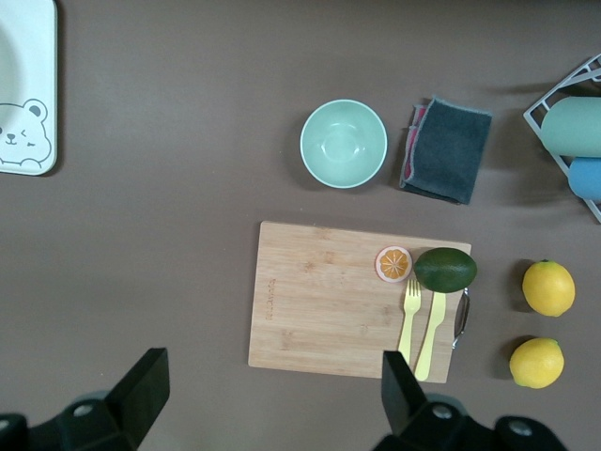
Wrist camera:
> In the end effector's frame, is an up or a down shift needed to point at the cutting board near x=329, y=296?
Down
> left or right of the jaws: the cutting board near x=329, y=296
Right
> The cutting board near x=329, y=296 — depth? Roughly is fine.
579 mm
